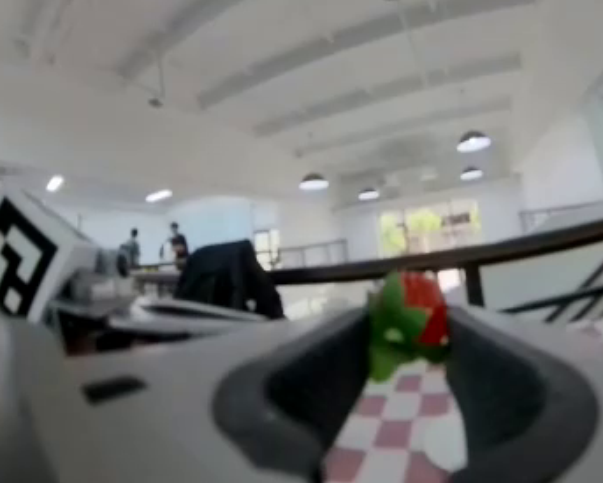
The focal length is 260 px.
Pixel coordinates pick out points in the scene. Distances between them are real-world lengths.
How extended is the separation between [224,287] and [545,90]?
428.8cm

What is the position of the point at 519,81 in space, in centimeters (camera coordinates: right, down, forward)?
(375.8, -285.0, 304.5)

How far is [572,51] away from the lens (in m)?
1.25

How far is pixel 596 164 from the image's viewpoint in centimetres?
169.9

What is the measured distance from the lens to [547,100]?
86.79 inches

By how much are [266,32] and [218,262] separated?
3.28m

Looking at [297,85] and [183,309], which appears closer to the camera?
[183,309]

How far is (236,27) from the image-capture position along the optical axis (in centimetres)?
278.6

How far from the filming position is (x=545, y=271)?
156.8 centimetres

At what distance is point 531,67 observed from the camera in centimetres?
236.8

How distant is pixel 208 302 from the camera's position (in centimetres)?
102.0

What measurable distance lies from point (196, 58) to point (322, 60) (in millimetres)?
1843

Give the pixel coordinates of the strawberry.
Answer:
(406, 324)

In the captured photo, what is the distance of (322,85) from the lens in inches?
160.82

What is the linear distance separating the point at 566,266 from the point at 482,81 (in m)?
3.68

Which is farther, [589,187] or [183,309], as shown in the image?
[589,187]

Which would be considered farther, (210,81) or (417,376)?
(210,81)

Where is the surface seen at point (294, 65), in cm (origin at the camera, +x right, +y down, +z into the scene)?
(-26.2, -248.1, 341.8)
